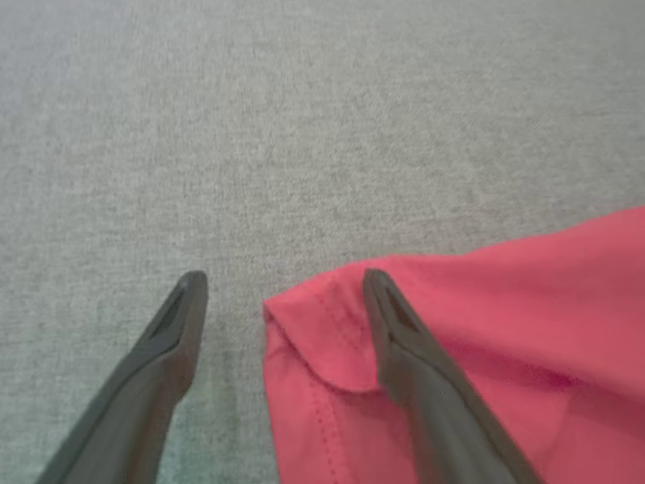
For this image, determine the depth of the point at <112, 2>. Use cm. The point at <112, 2> sits about 18.5 cm away.
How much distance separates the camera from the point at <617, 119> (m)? It's roughly 0.166 m from the lens.
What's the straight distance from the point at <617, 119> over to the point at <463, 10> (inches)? approx 3.5 in
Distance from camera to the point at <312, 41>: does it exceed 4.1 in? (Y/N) Y
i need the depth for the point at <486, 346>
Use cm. 10.6 cm or so.
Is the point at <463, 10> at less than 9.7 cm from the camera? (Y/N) N
